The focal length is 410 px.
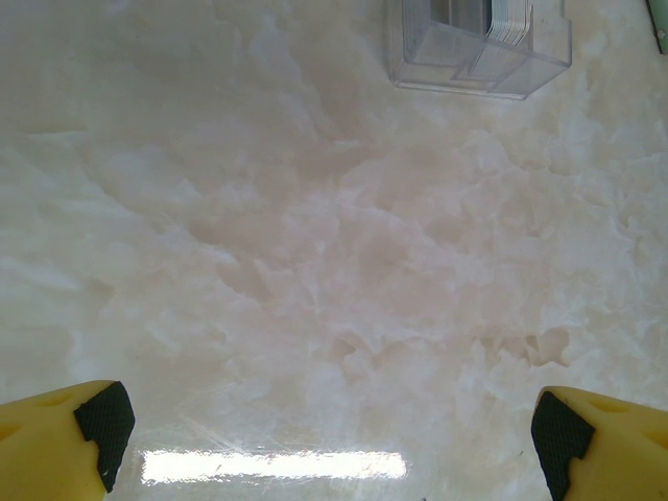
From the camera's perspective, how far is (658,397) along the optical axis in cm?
31.6

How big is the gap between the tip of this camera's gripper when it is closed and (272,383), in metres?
0.121

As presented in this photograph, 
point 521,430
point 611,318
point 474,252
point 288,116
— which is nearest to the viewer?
point 288,116

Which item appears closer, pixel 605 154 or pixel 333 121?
pixel 333 121

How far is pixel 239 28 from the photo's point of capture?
193 mm

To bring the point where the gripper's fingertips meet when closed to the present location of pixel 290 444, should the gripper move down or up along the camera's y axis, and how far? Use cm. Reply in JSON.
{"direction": "down", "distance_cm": 6.4}

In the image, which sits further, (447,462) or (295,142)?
(447,462)

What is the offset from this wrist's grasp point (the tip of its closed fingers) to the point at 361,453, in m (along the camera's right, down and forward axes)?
(0.018, 0.077, 0.133)

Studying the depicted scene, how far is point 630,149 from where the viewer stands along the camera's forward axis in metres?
0.291

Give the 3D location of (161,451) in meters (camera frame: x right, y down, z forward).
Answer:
(-0.077, 0.092, 0.190)

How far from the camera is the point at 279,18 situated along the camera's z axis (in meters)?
0.199

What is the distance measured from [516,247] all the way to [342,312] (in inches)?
4.83

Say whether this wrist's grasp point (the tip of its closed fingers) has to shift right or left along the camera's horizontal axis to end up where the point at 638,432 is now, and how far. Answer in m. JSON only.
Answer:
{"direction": "right", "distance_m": 0.051}

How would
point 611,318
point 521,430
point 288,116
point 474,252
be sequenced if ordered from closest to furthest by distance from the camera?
point 288,116, point 474,252, point 521,430, point 611,318

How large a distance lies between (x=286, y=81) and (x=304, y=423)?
17.4cm

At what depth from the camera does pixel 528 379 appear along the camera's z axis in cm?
26.8

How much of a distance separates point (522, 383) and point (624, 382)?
0.100 metres

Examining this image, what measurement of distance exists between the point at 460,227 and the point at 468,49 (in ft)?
0.317

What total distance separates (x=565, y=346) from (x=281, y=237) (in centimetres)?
21.2

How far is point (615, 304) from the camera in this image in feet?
0.962

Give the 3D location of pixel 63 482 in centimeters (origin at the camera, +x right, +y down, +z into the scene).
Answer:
(-4.7, 4.1, 7.2)

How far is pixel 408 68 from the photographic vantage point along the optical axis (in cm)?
21.0

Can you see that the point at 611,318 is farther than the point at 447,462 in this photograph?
Yes

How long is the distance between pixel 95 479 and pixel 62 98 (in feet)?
0.506

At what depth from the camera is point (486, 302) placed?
25.2 cm

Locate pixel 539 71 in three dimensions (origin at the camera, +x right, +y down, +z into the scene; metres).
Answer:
(0.112, -0.096, 0.214)

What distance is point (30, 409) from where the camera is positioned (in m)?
0.075
